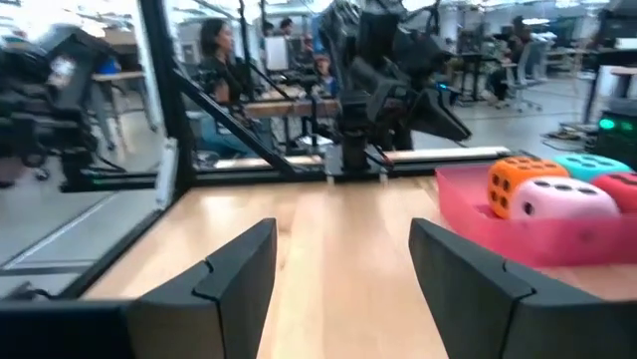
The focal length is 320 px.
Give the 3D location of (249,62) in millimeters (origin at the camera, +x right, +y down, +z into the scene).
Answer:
(-429, -721, 2043)

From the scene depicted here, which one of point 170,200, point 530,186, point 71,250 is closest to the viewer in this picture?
point 530,186

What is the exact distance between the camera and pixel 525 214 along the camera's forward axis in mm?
396

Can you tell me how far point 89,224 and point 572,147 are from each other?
4.014 metres

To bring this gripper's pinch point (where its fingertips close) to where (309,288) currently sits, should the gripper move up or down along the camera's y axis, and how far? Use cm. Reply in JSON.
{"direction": "down", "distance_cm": 10.7}

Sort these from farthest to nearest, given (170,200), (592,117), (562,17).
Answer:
1. (562,17)
2. (592,117)
3. (170,200)

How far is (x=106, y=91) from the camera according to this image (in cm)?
440.6

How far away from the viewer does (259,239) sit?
8.7 centimetres

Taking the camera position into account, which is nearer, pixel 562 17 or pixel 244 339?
pixel 244 339

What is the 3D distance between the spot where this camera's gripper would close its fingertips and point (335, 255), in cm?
32.2

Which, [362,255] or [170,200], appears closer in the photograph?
[362,255]

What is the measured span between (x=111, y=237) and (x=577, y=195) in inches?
24.74

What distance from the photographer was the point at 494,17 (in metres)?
4.703

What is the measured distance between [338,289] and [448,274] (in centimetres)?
29.2

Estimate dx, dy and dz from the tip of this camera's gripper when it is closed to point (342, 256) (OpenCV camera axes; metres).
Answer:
(0.023, 0.084, 0.307)

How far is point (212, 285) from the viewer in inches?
2.46

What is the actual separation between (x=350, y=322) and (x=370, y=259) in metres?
0.107

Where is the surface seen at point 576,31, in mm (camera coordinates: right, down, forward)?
(3611, -2011, 4458)

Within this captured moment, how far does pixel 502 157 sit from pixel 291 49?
213.2 centimetres

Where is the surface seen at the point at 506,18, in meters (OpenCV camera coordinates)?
(2.752, -2.295, 4.667)

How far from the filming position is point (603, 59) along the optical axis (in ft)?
10.256

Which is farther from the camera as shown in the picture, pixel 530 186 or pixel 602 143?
pixel 602 143

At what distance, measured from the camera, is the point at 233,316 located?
2.58 inches

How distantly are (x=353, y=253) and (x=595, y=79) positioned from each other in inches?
160.96

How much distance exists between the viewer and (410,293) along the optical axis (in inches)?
13.57

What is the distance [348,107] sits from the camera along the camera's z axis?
1.977 feet

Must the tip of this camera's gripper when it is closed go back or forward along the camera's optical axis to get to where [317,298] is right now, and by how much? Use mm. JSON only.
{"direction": "forward", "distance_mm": 236}
